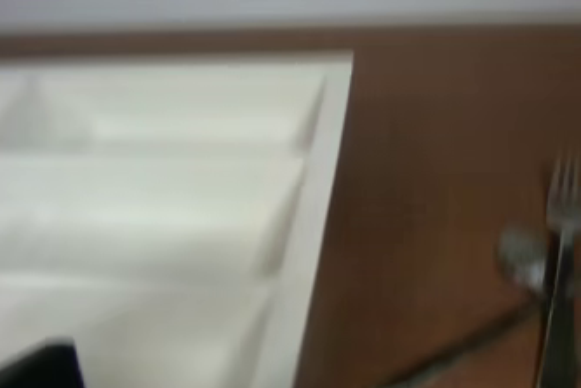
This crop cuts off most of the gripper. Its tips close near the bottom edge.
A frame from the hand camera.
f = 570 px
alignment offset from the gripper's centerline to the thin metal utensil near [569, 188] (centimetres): right: 14.9, then down: 10.3
